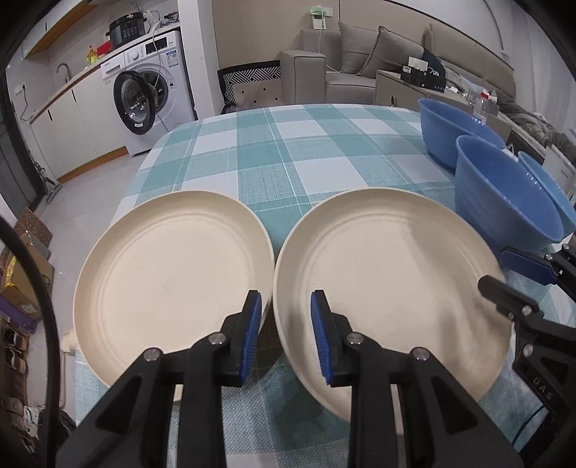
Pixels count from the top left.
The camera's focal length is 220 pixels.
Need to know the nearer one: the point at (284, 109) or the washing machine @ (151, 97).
The point at (284, 109)

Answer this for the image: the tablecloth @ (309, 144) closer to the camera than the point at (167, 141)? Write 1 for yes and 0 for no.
1

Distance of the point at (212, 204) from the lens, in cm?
20.7 cm

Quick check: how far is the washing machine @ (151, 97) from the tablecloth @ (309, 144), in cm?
119.2 cm

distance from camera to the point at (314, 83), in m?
1.015 m

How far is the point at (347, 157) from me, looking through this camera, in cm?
28.8 cm

